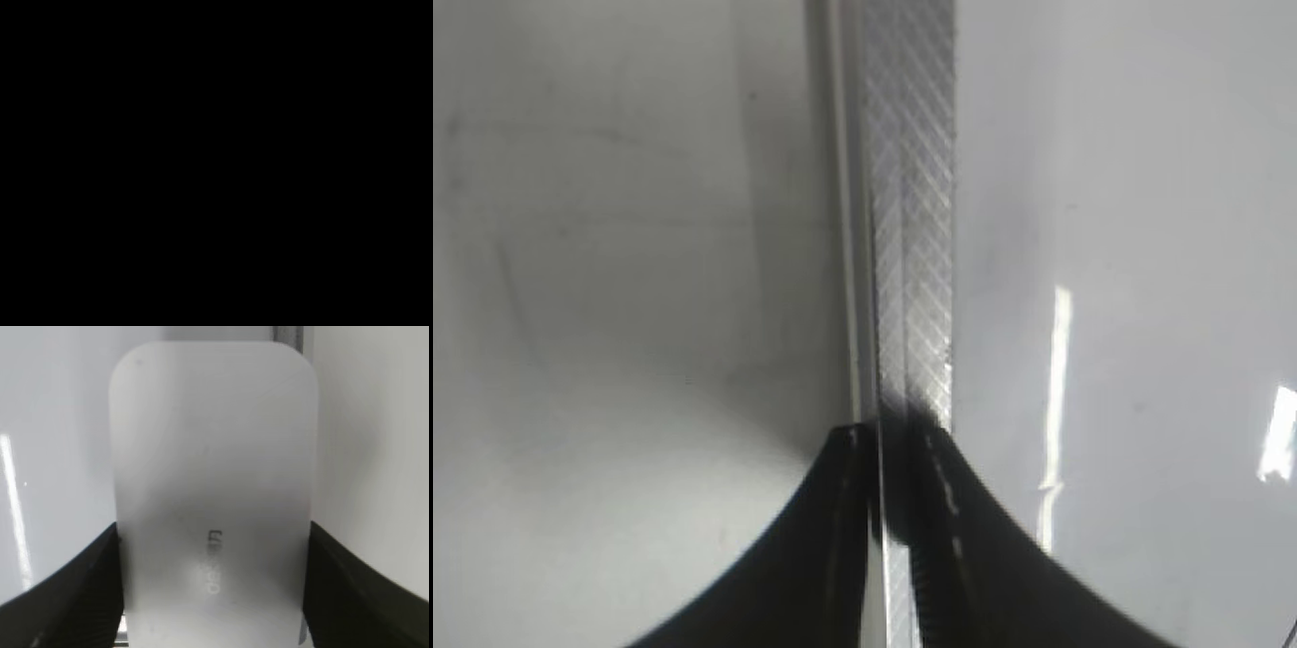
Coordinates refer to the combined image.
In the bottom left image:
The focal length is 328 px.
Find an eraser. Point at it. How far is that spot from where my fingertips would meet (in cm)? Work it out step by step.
Where the fingertips would meet: pixel (213, 544), depth ≈ 12.1 cm
Eraser: pixel (212, 500), depth ≈ 10.4 cm
Ahead = object depth - fingertip depth = 10.4 - 12.1 = -1.7 cm
Right of the fingertips ≈ 0.0 cm
Down from the fingertips ≈ -1.7 cm
Total distance = √(ahead² + right² + down²) = √((-1.7)² + 0.0² + (-1.7)²) = 2.4 cm
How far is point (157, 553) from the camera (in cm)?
10.7
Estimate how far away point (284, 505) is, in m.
0.105
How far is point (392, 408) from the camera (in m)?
0.174
